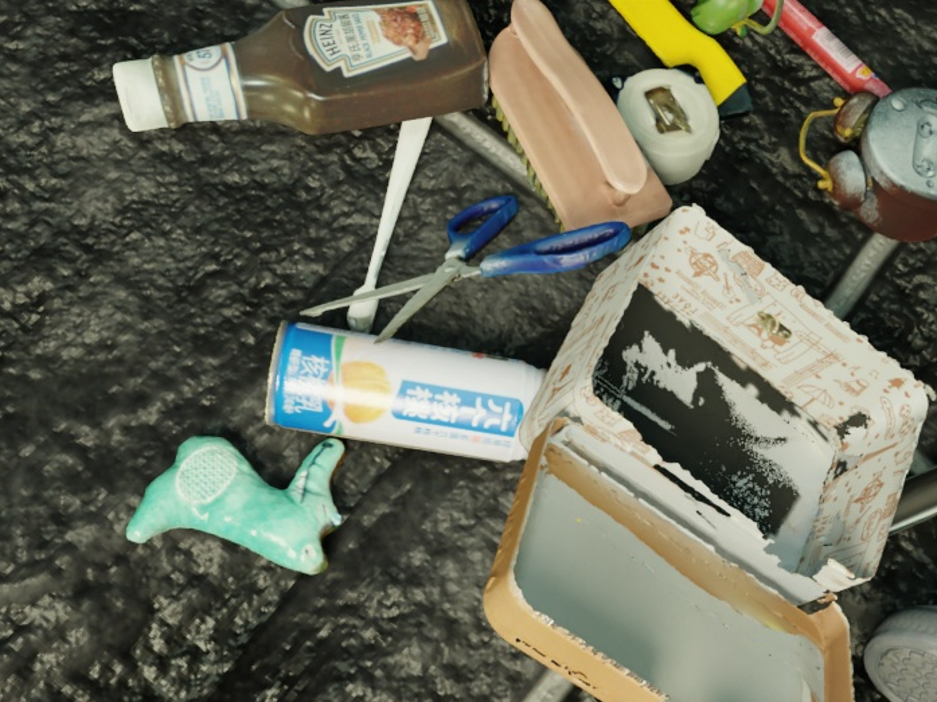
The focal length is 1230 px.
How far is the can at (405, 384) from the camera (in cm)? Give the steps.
Edge pixels: (270, 370), (525, 414)
True size across the view ≈ 13.1 cm
Size in pixels = sqrt((525 - 270)^2 + (414 - 370)^2) = 259 px
Distance = focal length * true size / size in pixels = 1230 * 13.1 / 259 = 62.2 cm
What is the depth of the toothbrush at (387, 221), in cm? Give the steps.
Edge pixels: (417, 119), (356, 331)
True size across the view ≈ 12.3 cm
Size in pixels = sqrt((417 - 356)^2 + (331 - 119)^2) = 221 px
Distance = focal length * true size / size in pixels = 1230 * 12.3 / 221 = 68.5 cm
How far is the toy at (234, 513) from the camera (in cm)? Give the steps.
Edge pixels: (148, 485), (342, 521)
True size across the view ≈ 9.6 cm
Size in pixels = sqrt((342 - 148)^2 + (521 - 485)^2) = 197 px
Distance = focal length * true size / size in pixels = 1230 * 9.6 / 197 = 59.9 cm
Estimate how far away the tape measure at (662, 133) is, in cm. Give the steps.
Edge pixels: (639, 72), (697, 174)
True size across the view ≈ 7.0 cm
Size in pixels = sqrt((697 - 639)^2 + (174 - 72)^2) = 117 px
Distance = focal length * true size / size in pixels = 1230 * 7.0 / 117 = 73.6 cm
